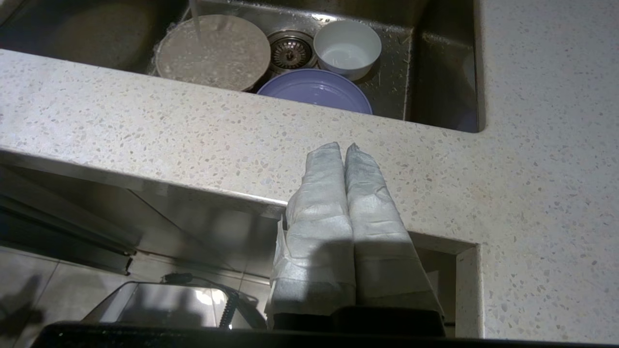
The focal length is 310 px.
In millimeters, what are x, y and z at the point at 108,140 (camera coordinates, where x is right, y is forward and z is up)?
(-165, 253, 28)

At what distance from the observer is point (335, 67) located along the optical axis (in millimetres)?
533

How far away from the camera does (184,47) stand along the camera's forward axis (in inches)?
21.84

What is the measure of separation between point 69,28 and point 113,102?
0.743 ft

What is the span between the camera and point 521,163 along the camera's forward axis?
0.26 metres

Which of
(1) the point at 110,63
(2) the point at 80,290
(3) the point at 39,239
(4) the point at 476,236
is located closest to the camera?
(4) the point at 476,236

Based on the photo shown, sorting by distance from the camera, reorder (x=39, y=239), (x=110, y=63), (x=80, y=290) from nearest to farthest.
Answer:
1. (x=110, y=63)
2. (x=39, y=239)
3. (x=80, y=290)

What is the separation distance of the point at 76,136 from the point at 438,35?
469 millimetres

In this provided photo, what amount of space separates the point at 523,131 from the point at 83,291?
4.220 ft

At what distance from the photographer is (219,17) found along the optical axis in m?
0.59

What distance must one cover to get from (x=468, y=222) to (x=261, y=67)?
43.8 cm

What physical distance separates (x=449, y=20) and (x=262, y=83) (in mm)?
309

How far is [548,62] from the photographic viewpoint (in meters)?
0.31

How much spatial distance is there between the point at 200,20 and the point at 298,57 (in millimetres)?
196

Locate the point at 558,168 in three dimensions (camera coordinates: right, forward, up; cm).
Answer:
(20.3, 25.3, 0.5)

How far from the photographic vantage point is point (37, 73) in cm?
27.9

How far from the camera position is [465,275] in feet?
0.76

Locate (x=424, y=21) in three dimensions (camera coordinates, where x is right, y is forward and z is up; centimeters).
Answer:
(20.5, 55.9, 27.5)

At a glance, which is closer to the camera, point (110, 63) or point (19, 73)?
point (19, 73)

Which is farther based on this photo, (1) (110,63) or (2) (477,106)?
(1) (110,63)

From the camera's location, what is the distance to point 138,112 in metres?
0.27

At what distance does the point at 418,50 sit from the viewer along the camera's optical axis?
57.6cm

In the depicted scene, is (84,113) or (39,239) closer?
(84,113)
